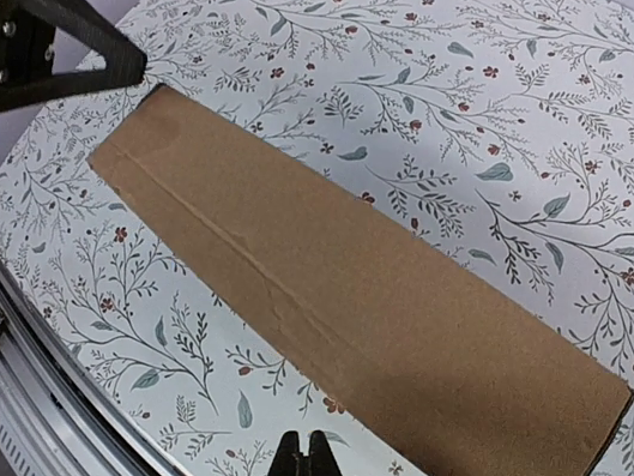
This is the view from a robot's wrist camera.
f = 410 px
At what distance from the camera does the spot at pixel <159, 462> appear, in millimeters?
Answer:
300 mm.
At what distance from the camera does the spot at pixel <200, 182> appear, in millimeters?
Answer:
171 mm.
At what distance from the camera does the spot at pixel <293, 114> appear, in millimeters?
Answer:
409 mm.
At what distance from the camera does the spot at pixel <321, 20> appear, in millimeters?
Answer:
462 mm.
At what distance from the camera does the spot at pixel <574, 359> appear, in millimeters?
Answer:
111 mm.
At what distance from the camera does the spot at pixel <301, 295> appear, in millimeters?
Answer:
142 mm.
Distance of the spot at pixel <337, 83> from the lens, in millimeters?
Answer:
414 mm.
